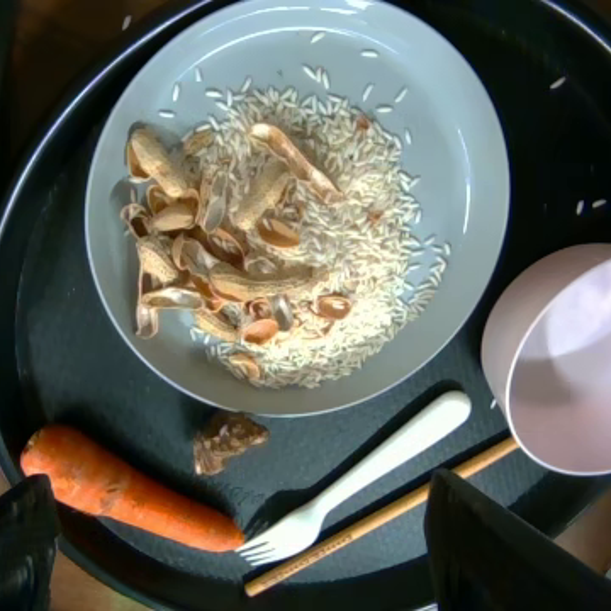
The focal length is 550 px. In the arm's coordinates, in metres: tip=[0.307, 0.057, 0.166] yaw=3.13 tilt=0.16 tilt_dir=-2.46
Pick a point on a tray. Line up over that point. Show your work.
Tray: at (593, 133)
Spot straight below the gripper: (200, 264)
Offset right in the picture ≈ 0.188 m
Offset up in the picture ≈ 0.054 m
Picture right, in the arm's axes = (cos(yaw), sin(yaw)) = (cos(3.13), sin(3.13)) = (-1.000, 0.012)
Picture up, in the arm's axes = (-sin(yaw), cos(yaw)) = (-0.012, -1.000)
Move = offset right * picture right + offset up * picture up = 0.188 * (-1.000, 0.012) + 0.054 * (-0.012, -1.000) = (-0.189, -0.052) m
Goal = tip + move = (0.307, 0.057) + (-0.189, -0.052) = (0.118, 0.005) m
Distance to move = sqrt((-0.189)^2 + (-0.052)^2) = 0.196 m
Already lined up (within 0.02 m)? 0.196 >= 0.02, so no
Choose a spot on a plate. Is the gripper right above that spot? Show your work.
Plate: at (265, 43)
Spot straight below the gripper: (200, 264)
Offset right in the picture ≈ 0.029 m
Offset up in the picture ≈ 0.088 m
Picture right, in the arm's axes = (cos(yaw), sin(yaw)) = (cos(3.13), sin(3.13)) = (-1.000, 0.012)
Picture up, in the arm's axes = (-sin(yaw), cos(yaw)) = (-0.012, -1.000)
Move = offset right * picture right + offset up * picture up = 0.029 * (-1.000, 0.012) + 0.088 * (-0.012, -1.000) = (-0.030, -0.088) m
Goal = tip + move = (0.307, 0.057) + (-0.030, -0.088) = (0.277, -0.031) m
Distance to move = sqrt((-0.030)^2 + (-0.088)^2) = 0.093 m
Lined up (within 0.02 m)? 0.093 >= 0.02, so no
